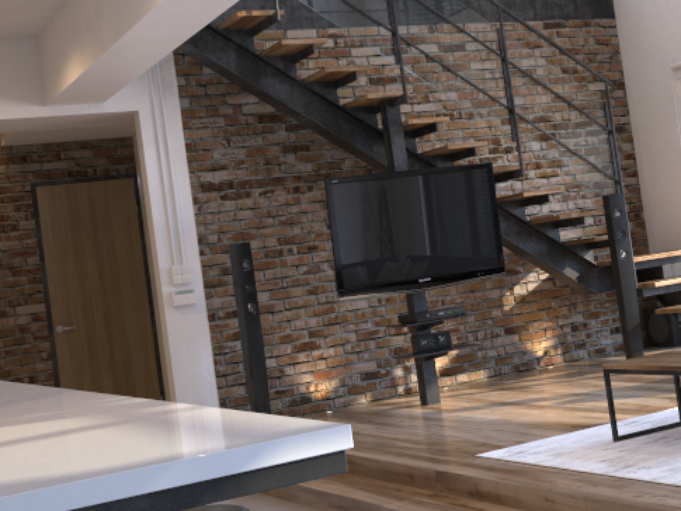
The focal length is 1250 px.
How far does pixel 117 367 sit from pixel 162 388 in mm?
392

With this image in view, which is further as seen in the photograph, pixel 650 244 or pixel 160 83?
pixel 650 244

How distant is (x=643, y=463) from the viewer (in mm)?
4891

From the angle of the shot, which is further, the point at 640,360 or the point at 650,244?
the point at 650,244

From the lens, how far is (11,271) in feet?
31.7

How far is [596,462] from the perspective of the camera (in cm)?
509

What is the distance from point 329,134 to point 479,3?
192cm

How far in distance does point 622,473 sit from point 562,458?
57 cm

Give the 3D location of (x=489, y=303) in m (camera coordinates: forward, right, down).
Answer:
(9.22, 1.11, 0.36)

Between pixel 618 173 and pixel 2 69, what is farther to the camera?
pixel 618 173

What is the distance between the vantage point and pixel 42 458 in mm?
2049

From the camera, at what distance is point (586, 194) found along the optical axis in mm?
9634

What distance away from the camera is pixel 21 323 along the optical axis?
9.67 metres

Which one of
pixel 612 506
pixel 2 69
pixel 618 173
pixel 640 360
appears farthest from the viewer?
pixel 618 173

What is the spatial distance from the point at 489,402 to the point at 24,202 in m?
4.06

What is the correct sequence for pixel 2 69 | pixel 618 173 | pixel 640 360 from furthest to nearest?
pixel 618 173 → pixel 2 69 → pixel 640 360

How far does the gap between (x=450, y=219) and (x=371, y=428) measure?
5.01 ft

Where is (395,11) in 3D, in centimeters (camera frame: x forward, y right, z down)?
(793, 35, -156)

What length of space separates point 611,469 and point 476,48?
13.2 feet

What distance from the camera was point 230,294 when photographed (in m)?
8.46

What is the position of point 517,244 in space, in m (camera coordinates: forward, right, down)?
(8.73, 1.25, -0.07)

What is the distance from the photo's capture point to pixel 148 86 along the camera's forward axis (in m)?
8.33

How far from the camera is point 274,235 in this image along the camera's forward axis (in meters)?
8.60
